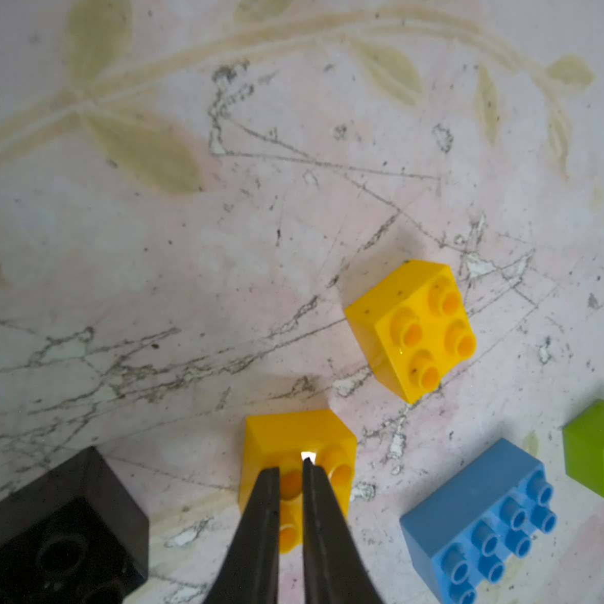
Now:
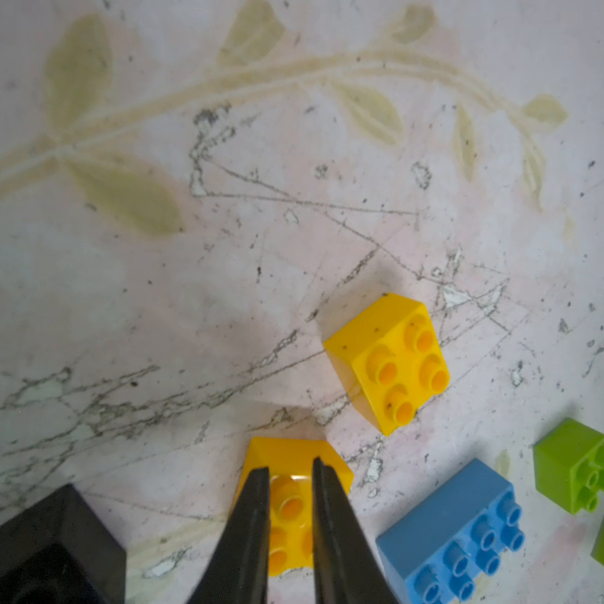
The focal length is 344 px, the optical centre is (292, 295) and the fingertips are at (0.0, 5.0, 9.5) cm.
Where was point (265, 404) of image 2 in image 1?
[286, 372]
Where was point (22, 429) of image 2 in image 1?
[46, 388]
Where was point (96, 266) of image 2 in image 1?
[118, 224]
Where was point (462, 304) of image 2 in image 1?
[486, 274]
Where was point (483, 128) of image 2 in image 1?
[505, 90]
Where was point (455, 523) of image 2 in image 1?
[482, 502]
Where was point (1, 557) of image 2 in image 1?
[27, 513]
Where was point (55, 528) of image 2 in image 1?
[79, 484]
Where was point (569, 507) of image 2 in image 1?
[602, 491]
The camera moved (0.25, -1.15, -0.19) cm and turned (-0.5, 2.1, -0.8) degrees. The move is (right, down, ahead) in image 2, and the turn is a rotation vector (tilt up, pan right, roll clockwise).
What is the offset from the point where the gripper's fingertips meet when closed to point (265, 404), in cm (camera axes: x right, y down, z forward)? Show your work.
In image 1: (286, 372)
Lens distortion: small
With the camera's turn undone = (286, 372) rotated by (0.5, -2.1, 0.8) degrees = (272, 369)
Shift in y = 369 - 404 = -35 px
Pixels from centre = 369 - 295 = 74 px
Depth = (focal length * move down - pixels from centre * move ahead) / shift = (344 * (-1.15) - 74 * (-0.19)) / (-35) = (-395.6 - (-14.06)) / (-35) = -381.54 / (-35) = 10.9 cm
Right of the camera: about -0.9 cm
Down from the camera: about 3.2 cm
From the fingertips = (right, down, depth) - fingertips = (-0.9, 3.2, 10.9) - (0.0, 5.0, 9.5) = (-0.9, -1.8, 1.4) cm
If I closed now, would that point be between the fingertips? no
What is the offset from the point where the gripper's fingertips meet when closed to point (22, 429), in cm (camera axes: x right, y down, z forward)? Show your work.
In image 1: (46, 388)
Lens distortion: small
With the camera's turn undone = (46, 388) rotated by (0.5, -2.1, 0.8) degrees = (26, 384)
Shift in y = 384 - 429 = -45 px
Pixels from centre = 384 - 295 = 89 px
Depth = (focal length * move down - pixels from centre * move ahead) / shift = (344 * (-1.15) - 89 * (-0.19)) / (-45) = (-395.6 - (-16.91)) / (-45) = -378.69 / (-45) = 8.4 cm
Right of the camera: about -6.6 cm
Down from the camera: about 3.1 cm
From the fingertips = (right, down, depth) - fingertips = (-6.6, 3.1, 8.4) - (0.0, 5.0, 9.5) = (-6.6, -1.9, -1.1) cm
If I closed now, would that point be between the fingertips? no
